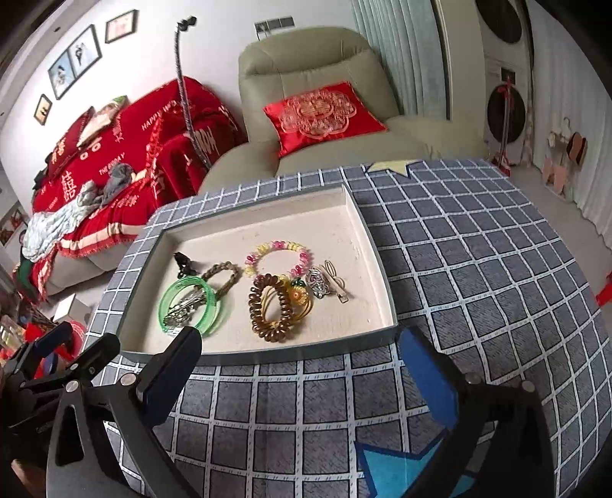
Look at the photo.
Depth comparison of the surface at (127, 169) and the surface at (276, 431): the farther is the surface at (127, 169).
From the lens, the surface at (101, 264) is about 107.1 cm away.
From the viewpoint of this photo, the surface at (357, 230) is 26.8 cm away.
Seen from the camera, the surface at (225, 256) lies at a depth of 29.5 cm.
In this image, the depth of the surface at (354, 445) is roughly 12.8 cm.
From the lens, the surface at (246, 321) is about 22.0 cm away.
